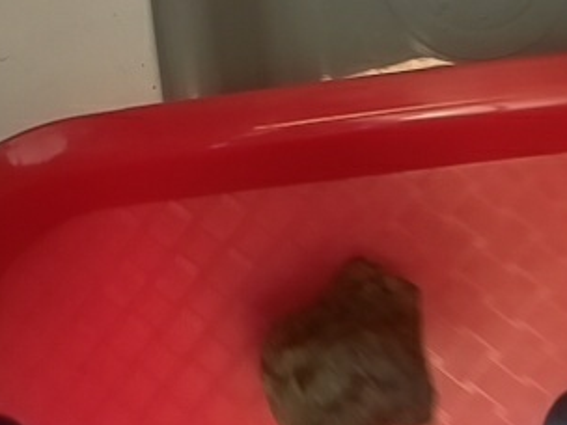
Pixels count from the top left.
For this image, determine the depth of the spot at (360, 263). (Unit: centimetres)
Roughly 12.5 centimetres.

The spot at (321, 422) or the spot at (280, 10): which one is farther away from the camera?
The spot at (280, 10).

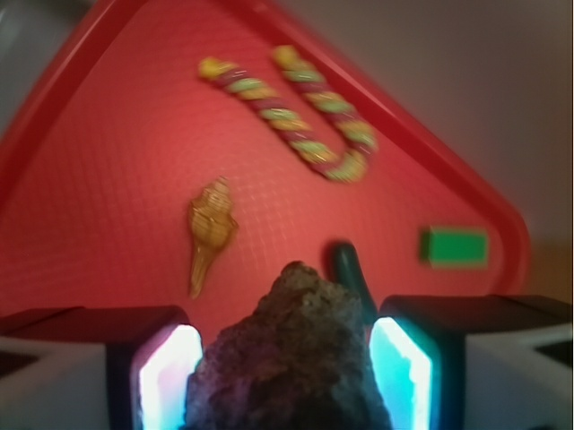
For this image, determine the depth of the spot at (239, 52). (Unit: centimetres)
Roughly 21.3 centimetres.

